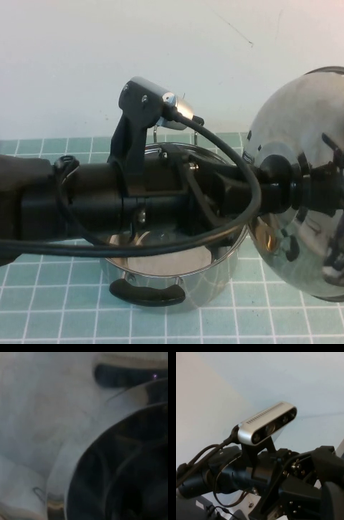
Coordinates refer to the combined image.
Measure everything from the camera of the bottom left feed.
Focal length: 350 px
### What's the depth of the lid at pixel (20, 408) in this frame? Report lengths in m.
0.137 m

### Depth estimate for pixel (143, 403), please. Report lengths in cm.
13.6 cm

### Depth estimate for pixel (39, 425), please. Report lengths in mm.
137 mm

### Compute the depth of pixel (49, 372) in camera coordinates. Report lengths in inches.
5.3 in

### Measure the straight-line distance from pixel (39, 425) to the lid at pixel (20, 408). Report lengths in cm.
1.0 cm

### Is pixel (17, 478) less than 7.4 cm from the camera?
no

